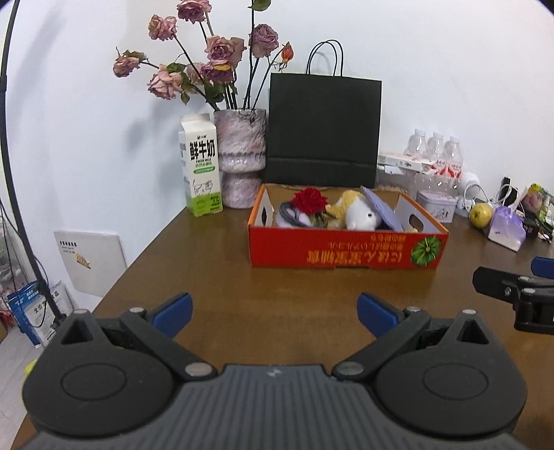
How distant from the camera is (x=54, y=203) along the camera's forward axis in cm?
79.2

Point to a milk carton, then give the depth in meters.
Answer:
(200, 166), 0.543 meters

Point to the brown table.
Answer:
(263, 294)

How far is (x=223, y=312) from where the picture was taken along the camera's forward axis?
308mm

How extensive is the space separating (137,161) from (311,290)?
0.668 meters

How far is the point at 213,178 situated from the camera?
1.873 feet

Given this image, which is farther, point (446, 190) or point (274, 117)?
point (446, 190)

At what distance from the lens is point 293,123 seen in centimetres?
53.6

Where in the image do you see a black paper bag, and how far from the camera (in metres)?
(324,132), 0.537 metres

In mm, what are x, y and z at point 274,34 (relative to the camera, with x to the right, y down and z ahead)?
(-1, -382, 397)

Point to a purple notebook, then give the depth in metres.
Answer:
(383,208), 0.399 metres

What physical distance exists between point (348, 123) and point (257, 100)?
0.823 feet

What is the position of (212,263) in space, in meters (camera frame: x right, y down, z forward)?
(-0.102, 0.054, 0.408)

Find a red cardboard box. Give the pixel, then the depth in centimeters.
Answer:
(346,251), 37.6 centimeters

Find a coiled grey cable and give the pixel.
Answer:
(289, 215)

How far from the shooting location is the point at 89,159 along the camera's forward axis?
2.323 feet

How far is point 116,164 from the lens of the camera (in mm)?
713

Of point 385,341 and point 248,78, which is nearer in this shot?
point 385,341

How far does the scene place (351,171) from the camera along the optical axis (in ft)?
1.853

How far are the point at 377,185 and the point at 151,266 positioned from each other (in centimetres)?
52.8

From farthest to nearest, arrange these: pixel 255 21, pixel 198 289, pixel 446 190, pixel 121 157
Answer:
pixel 121 157 > pixel 446 190 > pixel 255 21 > pixel 198 289

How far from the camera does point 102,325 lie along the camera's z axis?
7.8cm

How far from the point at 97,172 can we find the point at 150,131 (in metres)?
0.270
